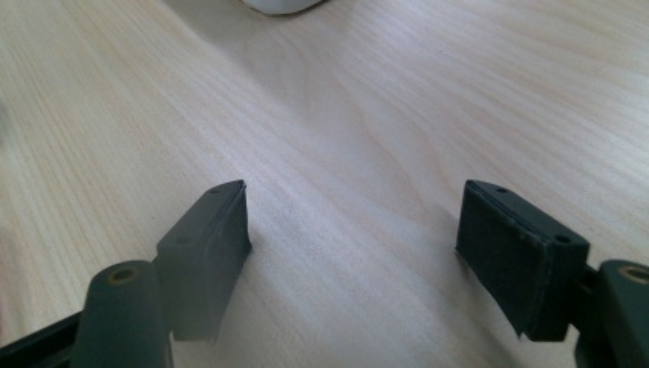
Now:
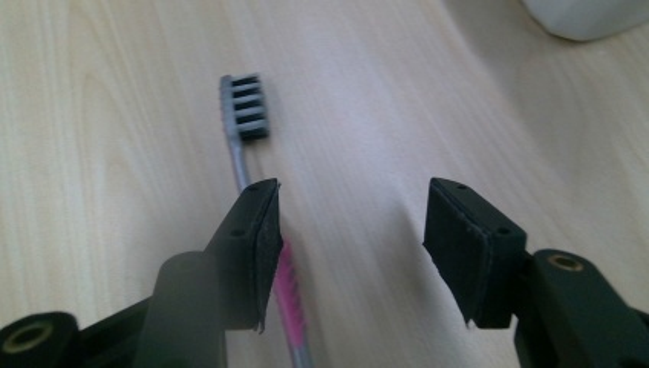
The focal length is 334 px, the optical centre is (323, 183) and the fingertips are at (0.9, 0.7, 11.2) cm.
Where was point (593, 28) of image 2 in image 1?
[290, 1]
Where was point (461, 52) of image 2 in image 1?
[193, 42]
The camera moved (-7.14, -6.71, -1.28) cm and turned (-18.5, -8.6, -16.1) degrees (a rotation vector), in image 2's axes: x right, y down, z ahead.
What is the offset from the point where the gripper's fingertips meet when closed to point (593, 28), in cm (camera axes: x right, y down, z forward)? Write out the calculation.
Same point in image 1: (290, 1)
Lens distortion: small
Without the rotation = (290, 1) rotated by (18.5, 8.6, 16.1) degrees = (424, -173)
Disparity in y = -173 - 28 = -201 px
Pixels from centre = -173 - 183 = -356 px
Depth = (focal length * move down - pixels from centre * move ahead) / disparity = (334 * (-6.71) - (-356) * (-1.28)) / (-201) = (-2241.14 - 455.68) / (-201) = -2696.82 / (-201) = 13.4 cm
Right of the camera = (x - centre x) * depth / focal length = (593 - 323) * 13.4 / 334 = 10.8 cm
Down from the camera = (y - centre y) * depth / focal length = (28 - 183) * 13.4 / 334 = -6.2 cm
Offset = (right, down, depth) - fingertips = (10.8, -6.2, 13.4) - (0.9, 0.7, 11.2) = (9.9, -6.9, 2.2) cm
If I closed now, would that point be between the fingertips? no
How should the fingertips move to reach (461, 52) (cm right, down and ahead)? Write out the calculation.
Same point in image 1: (193, 42)
Lens distortion: small
Without the rotation = (193, 42) rotated by (18.5, 8.6, 16.1) degrees = (293, -133)
Disparity in y = -133 - 52 = -185 px
Pixels from centre = -133 - 183 = -316 px
Depth = (focal length * move down - pixels from centre * move ahead) / disparity = (334 * (-6.71) - (-316) * (-1.28)) / (-185) = (-2241.14 - 404.48) / (-185) = -2645.62 / (-185) = 14.3 cm
Right of the camera = (x - centre x) * depth / focal length = (461 - 323) * 14.3 / 334 = 5.9 cm
Down from the camera = (y - centre y) * depth / focal length = (52 - 183) * 14.3 / 334 = -5.6 cm
Offset = (right, down, depth) - fingertips = (5.9, -5.6, 14.3) - (0.9, 0.7, 11.2) = (5.0, -6.3, 3.1) cm
If I closed now, would that point be between the fingertips? no
